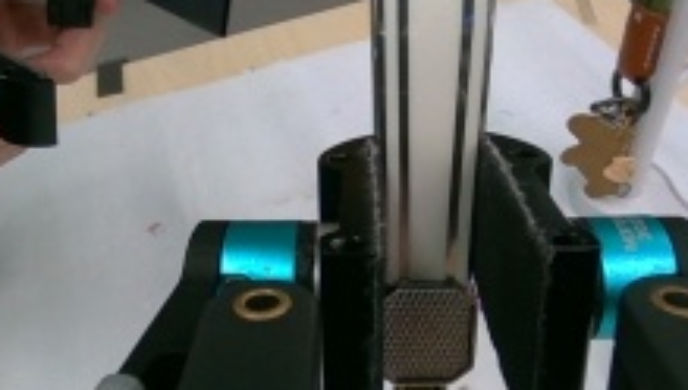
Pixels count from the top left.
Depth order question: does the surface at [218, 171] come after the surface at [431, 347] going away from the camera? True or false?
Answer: True
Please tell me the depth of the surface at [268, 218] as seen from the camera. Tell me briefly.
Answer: Maybe 41.4 centimetres.
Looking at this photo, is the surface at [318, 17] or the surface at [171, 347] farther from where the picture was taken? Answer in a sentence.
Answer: The surface at [318, 17] is the farther one.
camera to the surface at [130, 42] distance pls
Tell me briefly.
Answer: 171.9 centimetres, roughly.
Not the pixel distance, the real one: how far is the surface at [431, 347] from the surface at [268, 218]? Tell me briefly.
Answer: About 32.8 centimetres.
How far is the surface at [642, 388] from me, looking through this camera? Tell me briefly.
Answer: Depth: 6.3 centimetres.
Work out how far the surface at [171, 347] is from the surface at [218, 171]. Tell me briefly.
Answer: About 38.0 centimetres.
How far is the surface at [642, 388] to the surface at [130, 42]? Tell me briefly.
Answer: Close to 179.7 centimetres.
